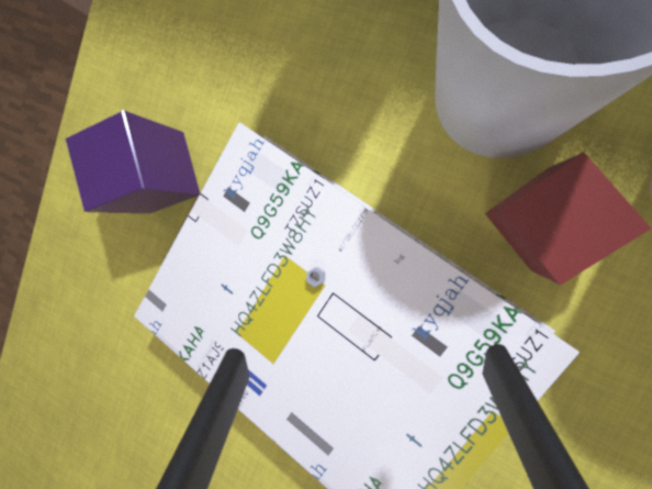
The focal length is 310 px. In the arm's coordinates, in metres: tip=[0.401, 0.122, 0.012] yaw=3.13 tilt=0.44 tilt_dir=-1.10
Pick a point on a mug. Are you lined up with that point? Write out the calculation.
Mug: at (557, 26)
Spot straight below the gripper: (396, 293)
Error right in the image: about 0.088 m
Error up in the image: about 0.144 m
Image right, in the arm's axes = (cos(yaw), sin(yaw)) = (cos(3.13), sin(3.13)) = (-1.000, 0.012)
Image up, in the arm's axes = (-sin(yaw), cos(yaw)) = (-0.012, -1.000)
Move = error right * image right + error up * image up = 0.088 * (-1.000, 0.012) + 0.144 * (-0.012, -1.000) = (-0.090, -0.143) m
Target = tip + move = (0.401, 0.122) + (-0.090, -0.143) = (0.311, -0.021) m
Length of the move = sqrt((-0.090)^2 + (-0.143)^2) = 0.169 m
Lined up (within 0.02 m)? 0.169 >= 0.02, so no
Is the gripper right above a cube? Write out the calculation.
Cube: at (566, 220)
Spot straight below the gripper: (396, 293)
Error right in the image: about 0.079 m
Error up in the image: about 0.038 m
Image right, in the arm's axes = (cos(yaw), sin(yaw)) = (cos(3.13), sin(3.13)) = (-1.000, 0.012)
Image up, in the arm's axes = (-sin(yaw), cos(yaw)) = (-0.012, -1.000)
Move = error right * image right + error up * image up = 0.079 * (-1.000, 0.012) + 0.038 * (-0.012, -1.000) = (-0.079, -0.037) m
Target = tip + move = (0.401, 0.122) + (-0.079, -0.037) = (0.322, 0.085) m
Length of the move = sqrt((-0.079)^2 + (-0.037)^2) = 0.087 m
Lined up (within 0.02 m)? 0.087 >= 0.02, so no
